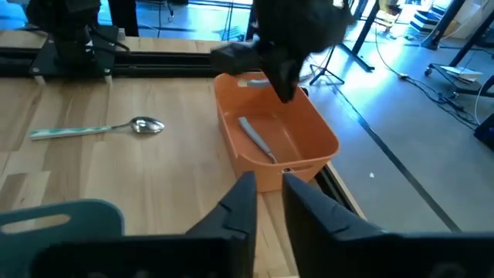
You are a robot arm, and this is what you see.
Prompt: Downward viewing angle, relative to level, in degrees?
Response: 44°.

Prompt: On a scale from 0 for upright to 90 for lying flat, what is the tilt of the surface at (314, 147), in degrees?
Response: 7°.

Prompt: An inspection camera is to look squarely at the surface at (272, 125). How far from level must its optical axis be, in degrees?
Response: 86°.

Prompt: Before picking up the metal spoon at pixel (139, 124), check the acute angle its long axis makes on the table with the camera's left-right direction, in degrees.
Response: 15°.

